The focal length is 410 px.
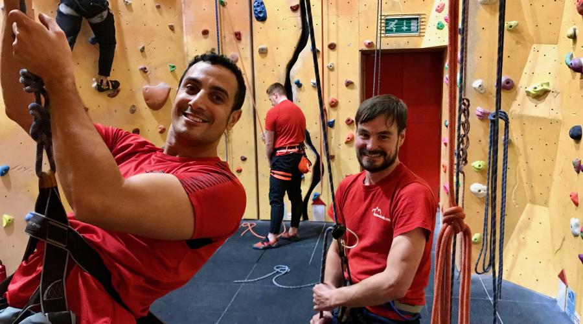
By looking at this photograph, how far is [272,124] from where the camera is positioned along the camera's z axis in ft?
11.3

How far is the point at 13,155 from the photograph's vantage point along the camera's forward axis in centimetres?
272

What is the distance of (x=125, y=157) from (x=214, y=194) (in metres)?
0.39

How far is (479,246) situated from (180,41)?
321 cm

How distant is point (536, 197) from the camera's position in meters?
2.64

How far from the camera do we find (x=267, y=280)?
2863 millimetres

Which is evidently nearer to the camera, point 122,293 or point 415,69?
point 122,293

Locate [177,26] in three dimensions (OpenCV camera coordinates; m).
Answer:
(-1.11, -1.32, 3.98)

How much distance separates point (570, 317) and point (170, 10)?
12.8 ft

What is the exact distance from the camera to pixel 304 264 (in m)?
3.12

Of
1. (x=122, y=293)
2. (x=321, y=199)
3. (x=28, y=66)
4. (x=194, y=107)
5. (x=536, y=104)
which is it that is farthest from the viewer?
(x=321, y=199)

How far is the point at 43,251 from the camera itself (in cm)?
85

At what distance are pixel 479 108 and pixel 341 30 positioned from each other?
1607 mm

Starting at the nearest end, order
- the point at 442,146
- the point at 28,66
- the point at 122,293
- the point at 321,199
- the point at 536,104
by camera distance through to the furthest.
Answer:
the point at 28,66 → the point at 122,293 → the point at 536,104 → the point at 442,146 → the point at 321,199

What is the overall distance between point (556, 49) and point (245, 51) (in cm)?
261

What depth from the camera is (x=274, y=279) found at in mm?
2865

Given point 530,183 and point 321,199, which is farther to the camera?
point 321,199

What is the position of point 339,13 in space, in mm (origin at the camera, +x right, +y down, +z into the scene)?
(443, -1383, 3809)

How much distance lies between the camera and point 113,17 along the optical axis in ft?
11.1

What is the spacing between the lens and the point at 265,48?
3.97 meters

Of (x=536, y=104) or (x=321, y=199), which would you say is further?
(x=321, y=199)

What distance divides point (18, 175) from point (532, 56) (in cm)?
344

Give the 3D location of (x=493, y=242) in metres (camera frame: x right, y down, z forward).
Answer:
(0.67, 0.26, 1.35)
